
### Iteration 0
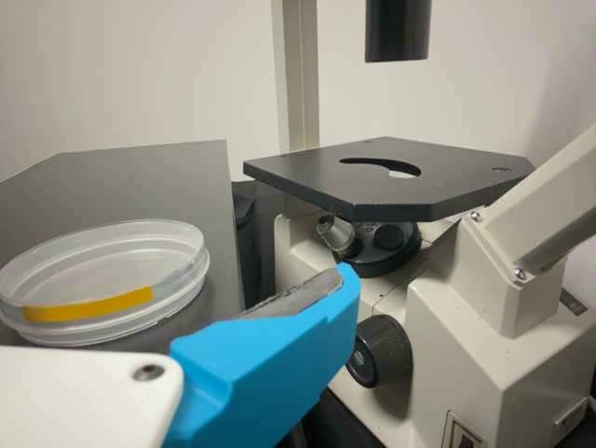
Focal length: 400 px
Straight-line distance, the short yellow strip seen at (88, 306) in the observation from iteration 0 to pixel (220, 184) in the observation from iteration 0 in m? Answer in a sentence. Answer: From the short yellow strip seen at (88, 306) in the observation from iteration 0 to pixel (220, 184) in the observation from iteration 0 it is 0.242 m.
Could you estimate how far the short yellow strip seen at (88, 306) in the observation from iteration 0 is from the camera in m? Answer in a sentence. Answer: Along the camera's viewing axis, the short yellow strip seen at (88, 306) in the observation from iteration 0 is 0.161 m out.

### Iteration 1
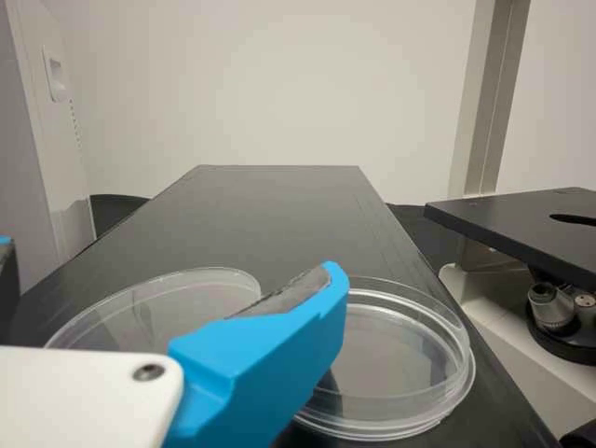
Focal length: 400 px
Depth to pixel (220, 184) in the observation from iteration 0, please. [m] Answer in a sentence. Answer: The estimated depth of pixel (220, 184) in the observation from iteration 0 from the camera is 0.393 m.
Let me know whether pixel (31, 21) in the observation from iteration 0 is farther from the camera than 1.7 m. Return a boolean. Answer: false
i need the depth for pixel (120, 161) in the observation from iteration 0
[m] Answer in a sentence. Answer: The depth of pixel (120, 161) in the observation from iteration 0 is 0.523 m.
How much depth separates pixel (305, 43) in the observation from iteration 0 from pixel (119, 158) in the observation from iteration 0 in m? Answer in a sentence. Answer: Taking pixel (305, 43) in the observation from iteration 0 as the reference, pixel (119, 158) in the observation from iteration 0 is farther away by 0.148 m.
